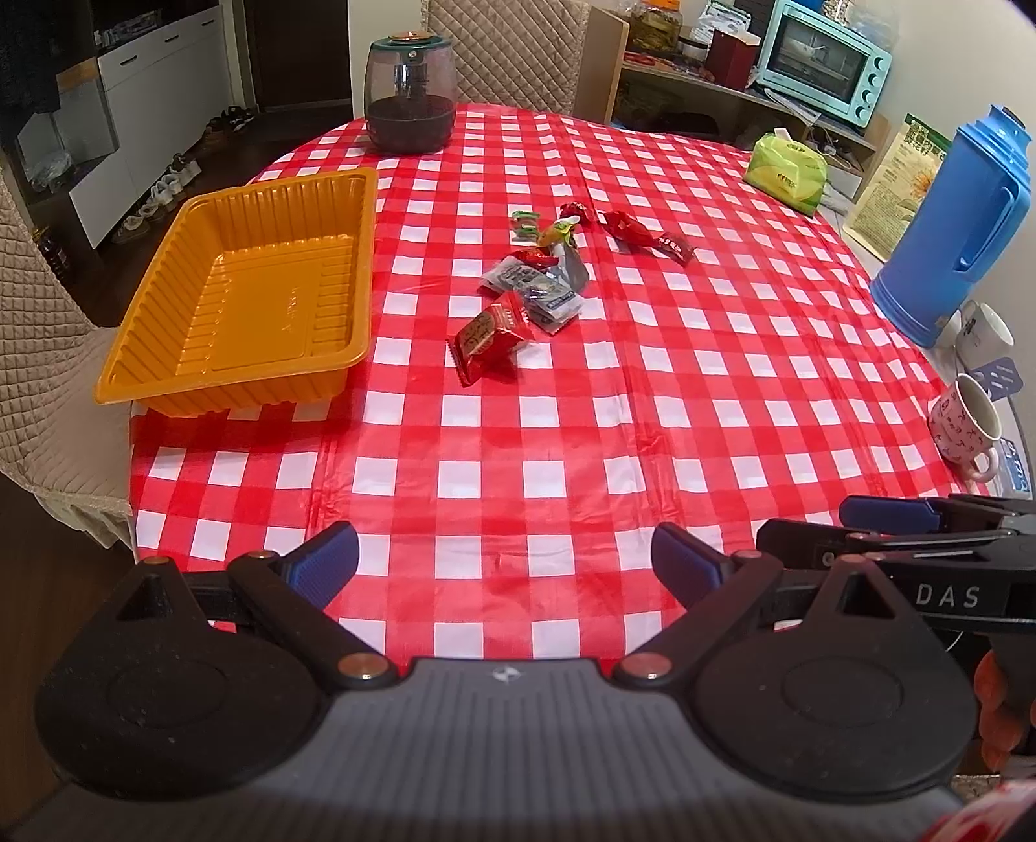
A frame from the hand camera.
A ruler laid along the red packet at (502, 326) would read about 6.8 centimeters.
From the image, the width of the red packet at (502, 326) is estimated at 3.8 centimeters.
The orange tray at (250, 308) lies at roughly 39.8 centimeters from the camera.
